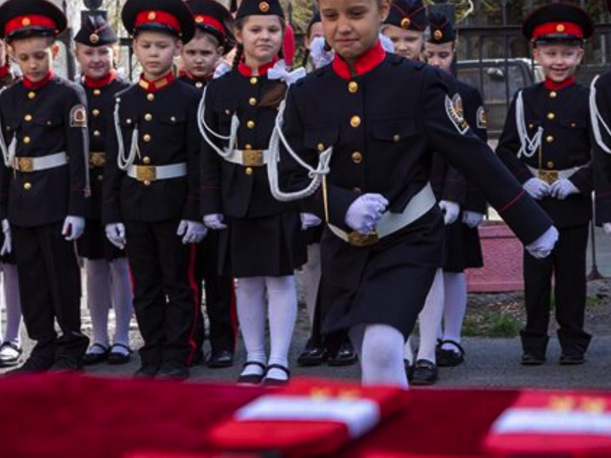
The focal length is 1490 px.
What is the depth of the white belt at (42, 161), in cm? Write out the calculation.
Edge pixels: (9, 165), (68, 159)
True span ≈ 32.0 cm
Span in pixels = √((68 − 9)² + (165 − 159)²) = 59 px
Distance from the camera = focal length × true span ÷ span in pixels = 1490 × 32.0 ÷ 59 = 808.1 cm
